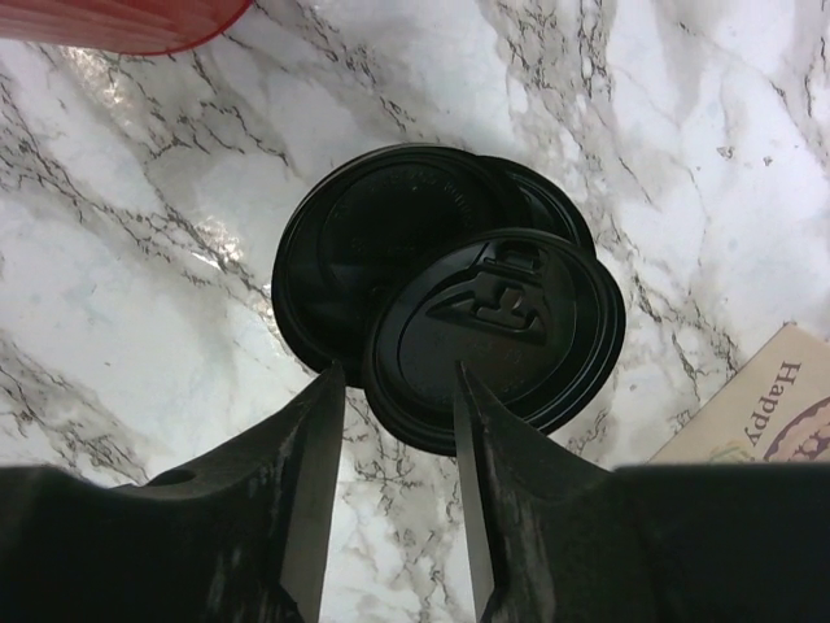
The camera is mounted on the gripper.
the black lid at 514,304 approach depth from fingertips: 1.3 inches
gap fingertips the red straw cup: 4.5 inches
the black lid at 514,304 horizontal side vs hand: right
